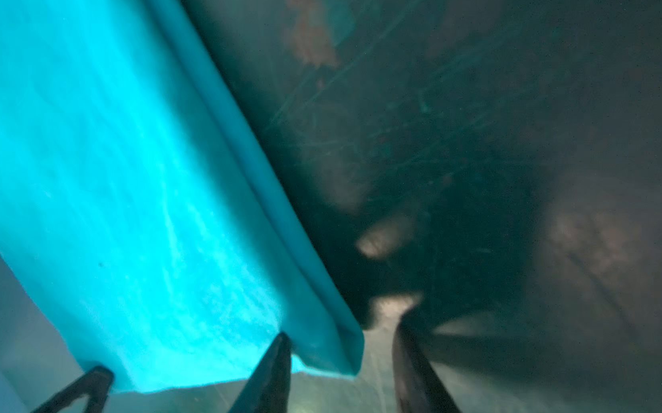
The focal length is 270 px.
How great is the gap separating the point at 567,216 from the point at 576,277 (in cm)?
1.5

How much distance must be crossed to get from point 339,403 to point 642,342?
103mm

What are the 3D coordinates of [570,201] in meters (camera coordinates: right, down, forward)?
(0.055, -0.001, 0.060)

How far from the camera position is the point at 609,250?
0.06 m

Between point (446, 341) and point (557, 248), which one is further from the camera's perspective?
point (446, 341)

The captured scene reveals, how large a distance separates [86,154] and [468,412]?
6.25 inches

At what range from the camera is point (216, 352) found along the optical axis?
115 millimetres

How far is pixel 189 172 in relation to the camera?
0.266ft

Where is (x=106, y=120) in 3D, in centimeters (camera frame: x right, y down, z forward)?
(-7.3, -2.6, 8.7)

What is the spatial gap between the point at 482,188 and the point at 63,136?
141 millimetres

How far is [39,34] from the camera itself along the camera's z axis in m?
0.09

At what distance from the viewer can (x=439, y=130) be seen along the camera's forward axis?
0.218 feet

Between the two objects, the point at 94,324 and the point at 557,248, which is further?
the point at 94,324

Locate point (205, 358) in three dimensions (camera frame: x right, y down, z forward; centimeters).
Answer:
(-5.5, 6.3, 12.1)

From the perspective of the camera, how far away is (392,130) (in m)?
0.07

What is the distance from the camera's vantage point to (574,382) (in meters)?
0.07

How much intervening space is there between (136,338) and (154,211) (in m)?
0.08

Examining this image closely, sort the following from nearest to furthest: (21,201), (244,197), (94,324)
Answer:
(244,197) → (21,201) → (94,324)

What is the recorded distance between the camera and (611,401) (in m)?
0.07

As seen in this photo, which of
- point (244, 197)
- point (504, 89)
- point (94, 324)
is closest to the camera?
point (504, 89)

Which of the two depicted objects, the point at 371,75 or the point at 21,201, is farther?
the point at 21,201

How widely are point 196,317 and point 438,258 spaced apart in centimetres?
9.5

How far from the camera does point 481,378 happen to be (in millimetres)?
86
